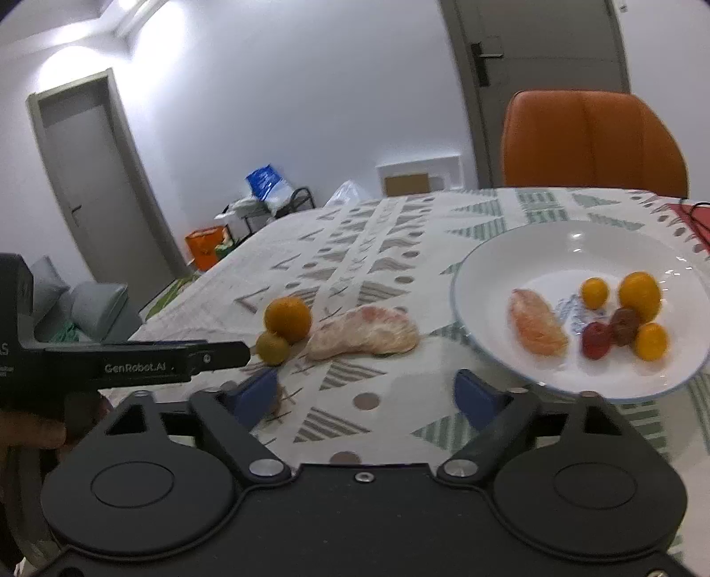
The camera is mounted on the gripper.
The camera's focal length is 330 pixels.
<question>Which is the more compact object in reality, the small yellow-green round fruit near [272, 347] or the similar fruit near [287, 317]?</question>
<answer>the small yellow-green round fruit</answer>
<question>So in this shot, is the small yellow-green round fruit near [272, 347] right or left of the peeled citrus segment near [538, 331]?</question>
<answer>left</answer>
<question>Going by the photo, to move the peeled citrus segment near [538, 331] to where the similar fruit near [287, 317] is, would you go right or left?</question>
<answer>left</answer>
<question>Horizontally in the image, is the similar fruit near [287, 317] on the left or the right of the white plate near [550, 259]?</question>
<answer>left</answer>
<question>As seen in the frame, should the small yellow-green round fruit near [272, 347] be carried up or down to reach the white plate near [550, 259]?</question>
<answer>up</answer>
